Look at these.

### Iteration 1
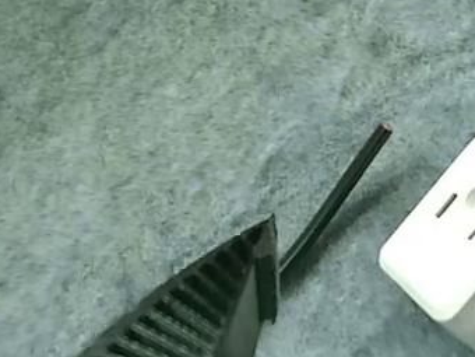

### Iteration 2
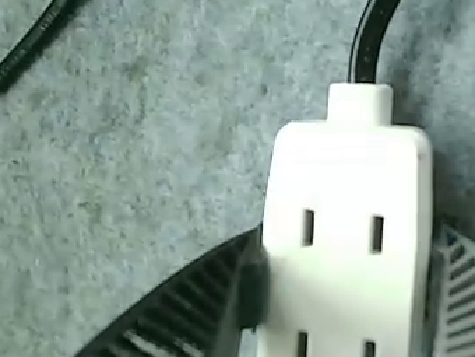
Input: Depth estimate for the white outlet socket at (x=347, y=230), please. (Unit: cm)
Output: approx. 11.1 cm
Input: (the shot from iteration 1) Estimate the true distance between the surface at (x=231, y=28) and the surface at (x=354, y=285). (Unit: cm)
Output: approx. 8.2 cm
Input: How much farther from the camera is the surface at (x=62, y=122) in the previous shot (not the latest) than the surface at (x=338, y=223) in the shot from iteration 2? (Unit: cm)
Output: 8.5 cm
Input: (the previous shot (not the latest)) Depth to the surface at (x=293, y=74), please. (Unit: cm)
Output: approx. 17.2 cm
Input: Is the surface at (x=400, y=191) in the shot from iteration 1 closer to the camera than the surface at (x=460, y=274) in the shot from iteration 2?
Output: nope
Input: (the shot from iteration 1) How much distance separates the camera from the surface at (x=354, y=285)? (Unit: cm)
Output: approx. 15.3 cm
